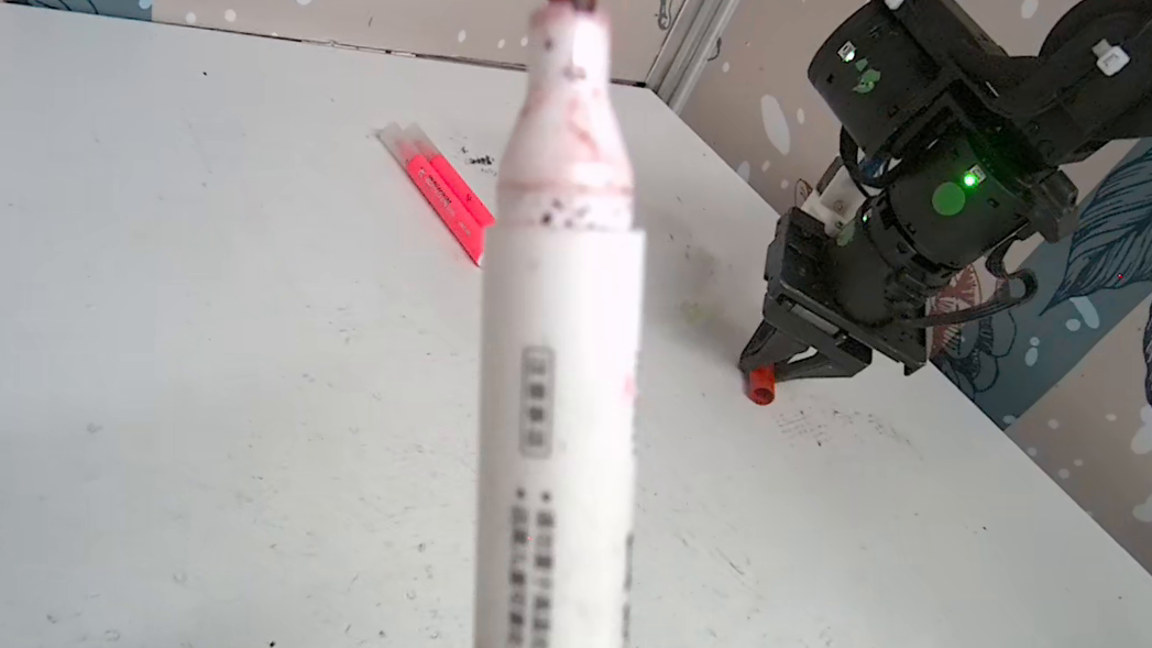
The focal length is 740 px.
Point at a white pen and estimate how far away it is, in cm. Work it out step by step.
Pixel: (567, 244)
Endpoints: (478, 478), (632, 482)
Span in the image = √((632 − 478)² + (482 − 478)²) = 154 px
Actual span ≈ 1.4 cm
Depth = focal length × actual span / span in the image = 740 × 1.4 / 154 = 6.7 cm
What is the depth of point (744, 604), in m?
0.367
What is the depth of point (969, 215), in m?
0.353
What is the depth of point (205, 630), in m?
0.254
